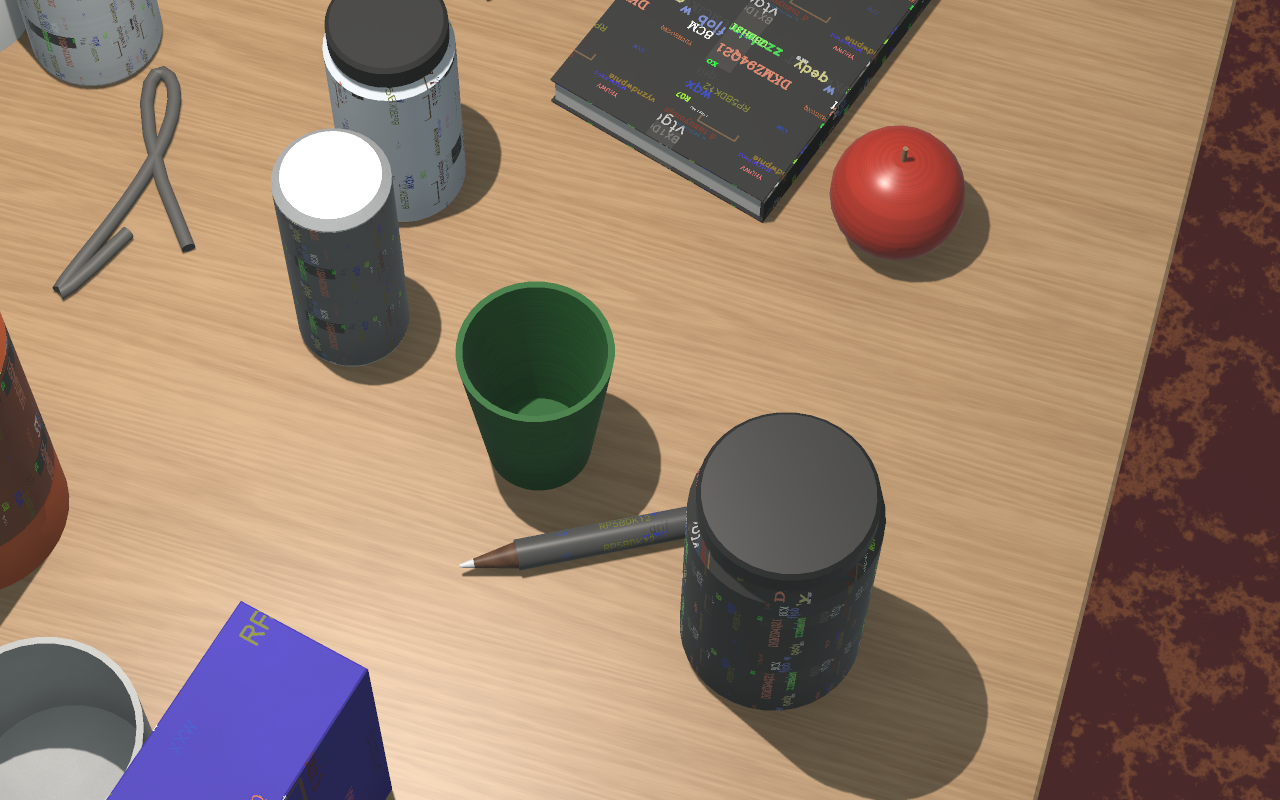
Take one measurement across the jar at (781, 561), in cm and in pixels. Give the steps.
Physical size: about 8.0 cm
Opposite edges: (685, 542), (873, 580)
Size in pixels = sqrt((873 - 685)^2 + (580 - 542)^2) = 192 px
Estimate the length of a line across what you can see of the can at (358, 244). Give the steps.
Physical size: about 5.1 cm
Opposite edges: (285, 256), (399, 238)
Size in pixels = sqrt((399 - 285)^2 + (256 - 238)^2) = 115 px
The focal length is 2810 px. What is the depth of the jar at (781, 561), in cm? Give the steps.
Depth = focal length * physical size / size in pixels = 2810 * 8.0 / 192 = 117.1 cm
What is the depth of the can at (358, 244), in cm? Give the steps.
Depth = focal length * physical size / size in pixels = 2810 * 5.1 / 115 = 124.6 cm
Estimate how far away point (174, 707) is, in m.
1.105
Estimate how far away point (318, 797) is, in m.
1.135
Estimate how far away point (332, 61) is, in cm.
127.8
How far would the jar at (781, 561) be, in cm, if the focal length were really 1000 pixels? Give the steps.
Depth = focal length * physical size / size in pixels = 1000 * 8.0 / 192 = 41.7 cm
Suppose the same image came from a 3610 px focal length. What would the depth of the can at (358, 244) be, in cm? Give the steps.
Depth = focal length * physical size / size in pixels = 3610 * 5.1 / 115 = 160.1 cm
